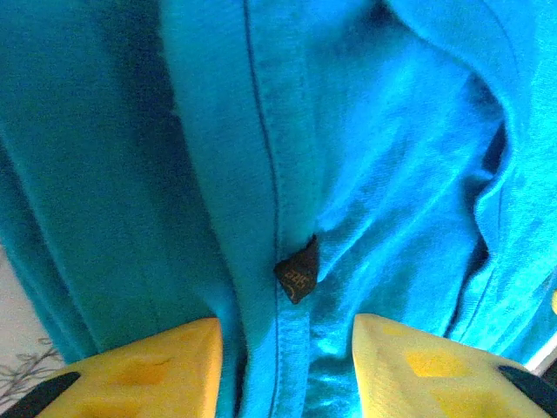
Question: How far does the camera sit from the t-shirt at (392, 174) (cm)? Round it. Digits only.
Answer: 10

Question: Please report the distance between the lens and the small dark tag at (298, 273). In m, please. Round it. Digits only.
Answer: 0.09

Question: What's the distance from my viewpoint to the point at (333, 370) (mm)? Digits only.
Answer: 117

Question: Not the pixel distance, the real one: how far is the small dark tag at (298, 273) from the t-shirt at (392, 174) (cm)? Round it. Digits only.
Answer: 4

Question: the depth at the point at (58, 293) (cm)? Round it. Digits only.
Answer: 7

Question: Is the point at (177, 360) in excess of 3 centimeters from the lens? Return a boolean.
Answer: true

